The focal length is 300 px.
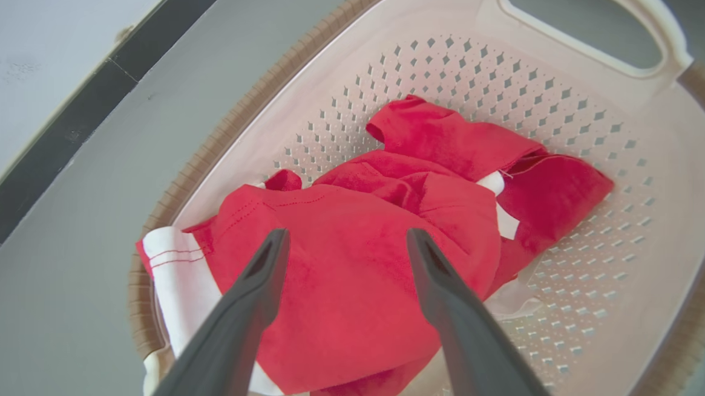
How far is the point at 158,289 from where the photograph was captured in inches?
5.16

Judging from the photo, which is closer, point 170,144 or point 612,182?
point 612,182

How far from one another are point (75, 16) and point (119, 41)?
0.160 feet

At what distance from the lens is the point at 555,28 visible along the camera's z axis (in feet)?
0.52

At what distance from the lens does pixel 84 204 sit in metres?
0.33

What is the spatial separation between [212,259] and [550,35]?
0.23 metres

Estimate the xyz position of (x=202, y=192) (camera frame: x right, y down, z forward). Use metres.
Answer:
(-0.082, -0.003, 0.159)

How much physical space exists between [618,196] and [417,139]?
5.39 inches

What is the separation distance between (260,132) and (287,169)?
41mm

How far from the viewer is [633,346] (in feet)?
0.41

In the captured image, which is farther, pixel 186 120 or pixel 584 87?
pixel 186 120

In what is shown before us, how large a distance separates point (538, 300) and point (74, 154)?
51.8cm

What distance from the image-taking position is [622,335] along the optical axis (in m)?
0.13

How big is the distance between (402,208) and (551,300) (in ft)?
0.43

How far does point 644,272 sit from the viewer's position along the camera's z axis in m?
0.14

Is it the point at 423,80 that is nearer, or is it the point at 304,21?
the point at 423,80

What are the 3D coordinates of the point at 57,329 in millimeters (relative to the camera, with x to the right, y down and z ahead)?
(-314, 140, 295)

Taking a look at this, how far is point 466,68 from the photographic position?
8.51 inches

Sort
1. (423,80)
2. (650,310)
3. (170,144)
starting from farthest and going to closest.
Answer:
(170,144) > (423,80) > (650,310)

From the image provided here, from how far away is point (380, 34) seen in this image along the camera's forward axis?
190mm

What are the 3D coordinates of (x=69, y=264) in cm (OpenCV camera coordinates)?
(-31.6, 7.4, 31.4)

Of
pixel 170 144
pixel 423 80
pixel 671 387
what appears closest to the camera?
pixel 671 387

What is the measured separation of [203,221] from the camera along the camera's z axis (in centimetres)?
16.6
